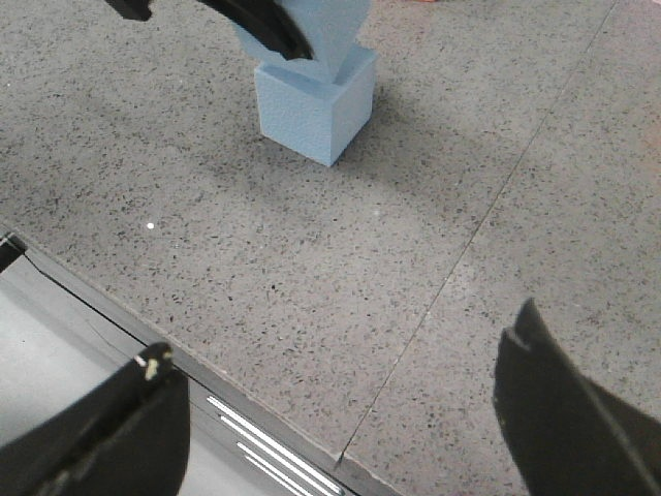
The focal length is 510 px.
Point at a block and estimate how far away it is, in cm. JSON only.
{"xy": [313, 116], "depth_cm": 32.7}
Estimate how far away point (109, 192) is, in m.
0.343
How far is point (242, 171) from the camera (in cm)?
35.7
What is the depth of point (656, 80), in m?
0.421
